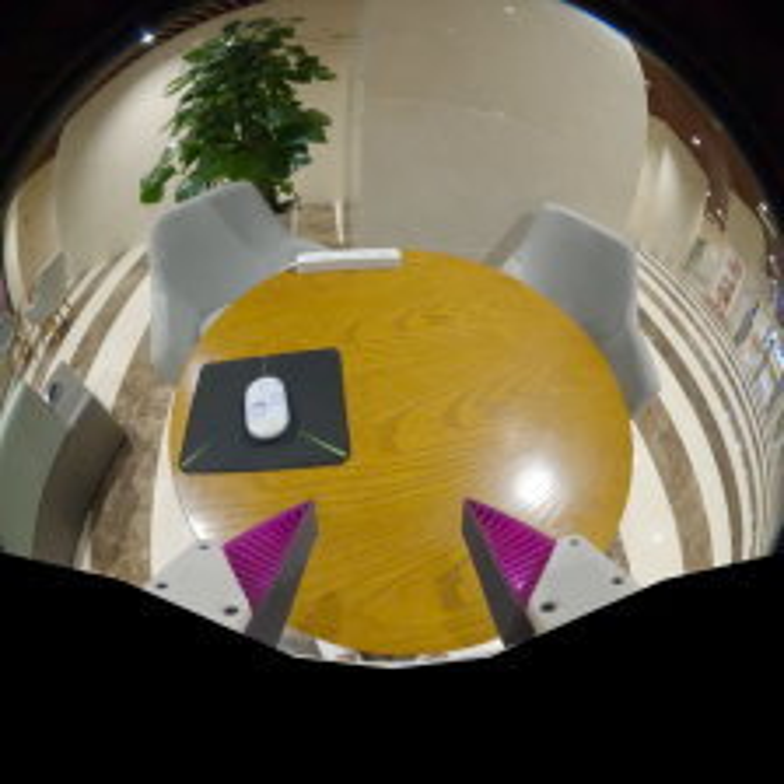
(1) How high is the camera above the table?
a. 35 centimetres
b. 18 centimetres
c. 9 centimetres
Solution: a
